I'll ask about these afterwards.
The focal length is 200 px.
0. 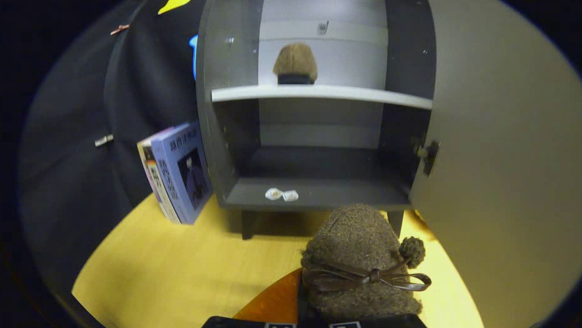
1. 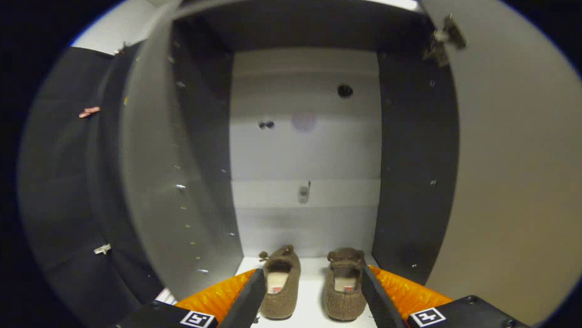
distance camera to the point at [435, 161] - 228 mm
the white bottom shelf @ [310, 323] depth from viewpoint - 238 mm
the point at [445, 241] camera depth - 185 mm
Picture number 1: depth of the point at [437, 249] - 197 mm
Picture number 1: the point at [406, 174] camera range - 317 mm
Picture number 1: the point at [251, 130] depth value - 465 mm
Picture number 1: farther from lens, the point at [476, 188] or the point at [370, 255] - the point at [370, 255]
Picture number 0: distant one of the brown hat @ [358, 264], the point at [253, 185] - the point at [253, 185]
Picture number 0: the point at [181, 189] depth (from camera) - 409 mm
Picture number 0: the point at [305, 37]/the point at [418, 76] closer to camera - the point at [418, 76]
